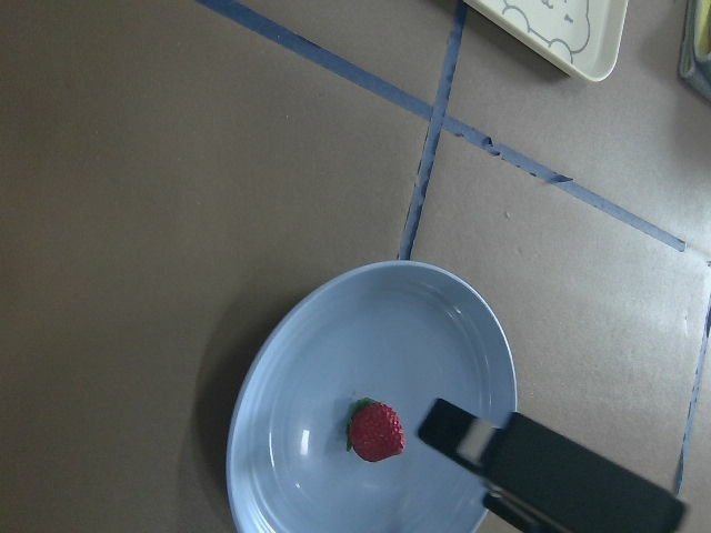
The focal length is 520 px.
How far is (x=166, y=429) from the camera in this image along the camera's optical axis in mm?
259

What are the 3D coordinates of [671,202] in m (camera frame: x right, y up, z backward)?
(0.294, 0.062, -0.481)

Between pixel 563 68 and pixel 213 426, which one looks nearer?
pixel 213 426

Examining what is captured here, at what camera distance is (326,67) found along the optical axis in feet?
0.959

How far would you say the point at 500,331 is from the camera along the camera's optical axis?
0.337 metres

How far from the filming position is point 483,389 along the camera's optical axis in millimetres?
353

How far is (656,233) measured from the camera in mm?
470

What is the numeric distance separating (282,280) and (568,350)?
0.836ft

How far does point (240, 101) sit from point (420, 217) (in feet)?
0.431

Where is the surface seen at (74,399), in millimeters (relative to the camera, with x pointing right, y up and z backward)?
(-129, -60, -238)

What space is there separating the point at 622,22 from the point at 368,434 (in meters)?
0.376

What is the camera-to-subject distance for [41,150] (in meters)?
0.225

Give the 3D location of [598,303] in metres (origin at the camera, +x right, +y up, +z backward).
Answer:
(0.203, -0.029, -0.433)

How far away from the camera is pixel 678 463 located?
0.515 meters

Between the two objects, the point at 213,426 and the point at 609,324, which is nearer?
the point at 213,426

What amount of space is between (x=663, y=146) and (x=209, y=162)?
0.415 m

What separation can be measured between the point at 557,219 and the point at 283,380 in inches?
9.80

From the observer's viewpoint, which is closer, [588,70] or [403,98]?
[403,98]

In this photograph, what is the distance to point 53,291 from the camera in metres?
0.231

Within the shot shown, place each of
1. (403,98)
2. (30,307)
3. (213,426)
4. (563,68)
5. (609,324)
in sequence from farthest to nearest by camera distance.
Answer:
(609,324)
(563,68)
(403,98)
(213,426)
(30,307)

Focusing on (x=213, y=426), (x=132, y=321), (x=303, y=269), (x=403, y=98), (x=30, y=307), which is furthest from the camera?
(x=403, y=98)

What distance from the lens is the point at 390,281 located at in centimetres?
30.2

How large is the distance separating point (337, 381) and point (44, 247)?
165 mm
